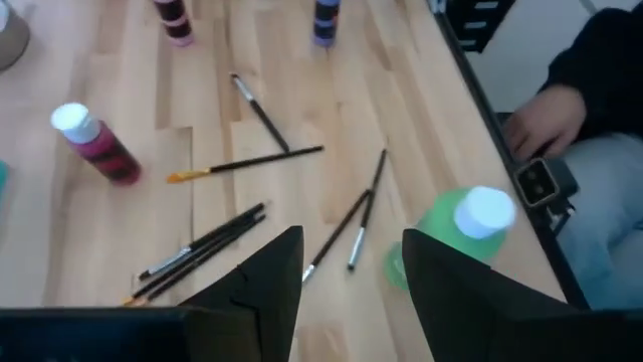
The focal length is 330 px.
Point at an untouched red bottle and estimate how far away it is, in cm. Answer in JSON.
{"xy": [94, 142], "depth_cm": 27.8}
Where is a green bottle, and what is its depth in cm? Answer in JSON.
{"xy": [469, 217], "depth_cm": 18.6}
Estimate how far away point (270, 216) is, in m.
0.340
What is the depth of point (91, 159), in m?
0.291
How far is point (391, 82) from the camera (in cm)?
43.5
